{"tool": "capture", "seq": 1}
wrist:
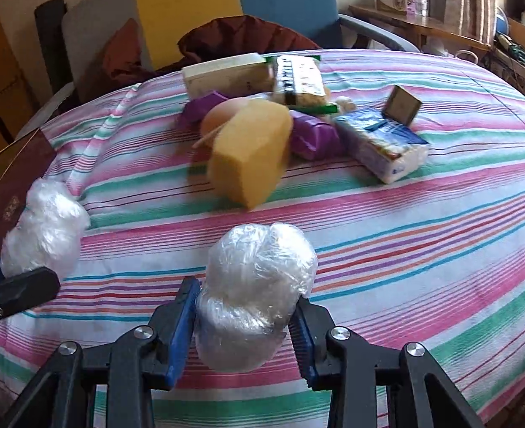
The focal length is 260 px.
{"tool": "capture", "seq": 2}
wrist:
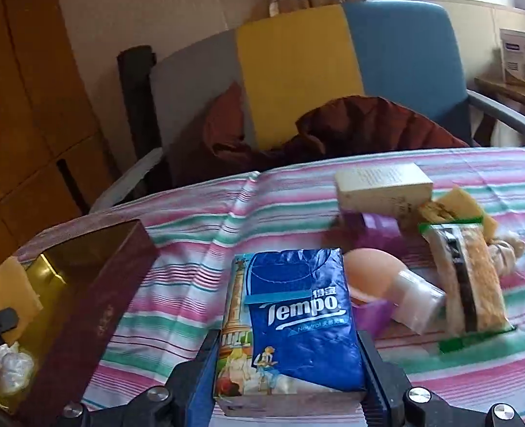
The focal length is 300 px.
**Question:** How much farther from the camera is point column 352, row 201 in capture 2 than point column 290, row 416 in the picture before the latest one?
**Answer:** 18.2 cm

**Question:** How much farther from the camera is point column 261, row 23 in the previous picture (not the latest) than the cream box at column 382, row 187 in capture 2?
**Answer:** 23.3 cm

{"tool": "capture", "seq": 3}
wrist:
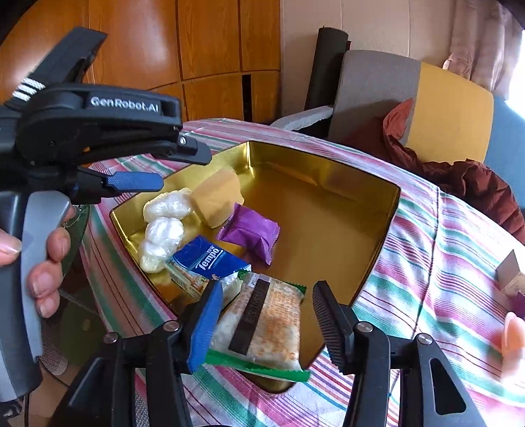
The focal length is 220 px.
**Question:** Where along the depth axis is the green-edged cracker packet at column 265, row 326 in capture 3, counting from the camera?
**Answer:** 11.1 cm

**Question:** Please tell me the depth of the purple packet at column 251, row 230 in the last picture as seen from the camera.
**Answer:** 21.4 cm

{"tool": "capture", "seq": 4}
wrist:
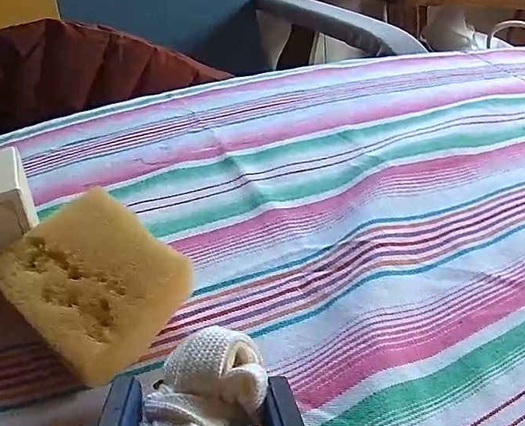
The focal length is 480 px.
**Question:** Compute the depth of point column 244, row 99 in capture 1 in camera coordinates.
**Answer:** 21.1 cm

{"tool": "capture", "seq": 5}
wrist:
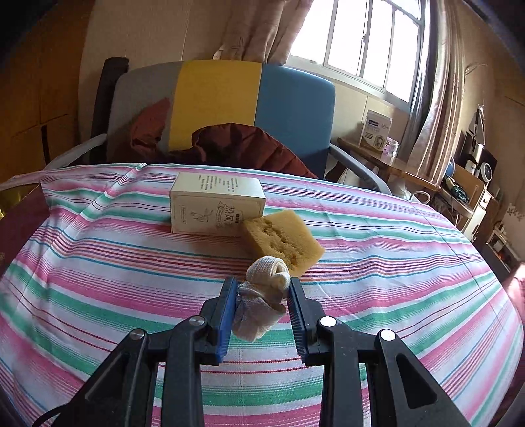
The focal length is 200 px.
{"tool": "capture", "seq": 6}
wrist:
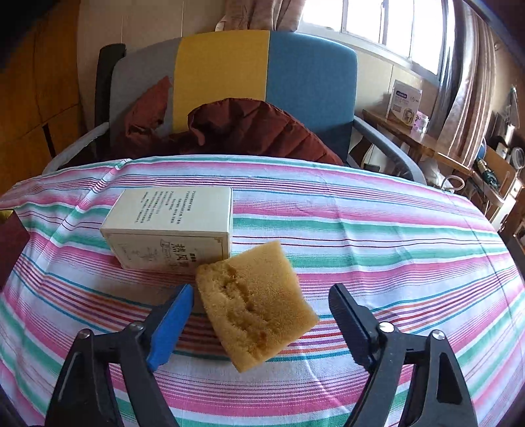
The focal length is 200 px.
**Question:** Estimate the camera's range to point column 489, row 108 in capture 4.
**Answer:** 35.3 cm

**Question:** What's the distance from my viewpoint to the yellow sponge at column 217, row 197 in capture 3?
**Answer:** 24.6 cm

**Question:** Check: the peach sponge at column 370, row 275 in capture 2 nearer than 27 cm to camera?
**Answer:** Yes

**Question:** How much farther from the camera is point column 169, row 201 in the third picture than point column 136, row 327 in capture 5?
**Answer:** 14.8 cm

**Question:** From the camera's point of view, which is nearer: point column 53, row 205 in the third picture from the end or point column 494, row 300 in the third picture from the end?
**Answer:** Point column 494, row 300 in the third picture from the end

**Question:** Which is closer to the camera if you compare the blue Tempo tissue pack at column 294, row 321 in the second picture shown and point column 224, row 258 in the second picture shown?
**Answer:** The blue Tempo tissue pack at column 294, row 321 in the second picture shown

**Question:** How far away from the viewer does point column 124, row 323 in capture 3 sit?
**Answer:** 16.4 cm

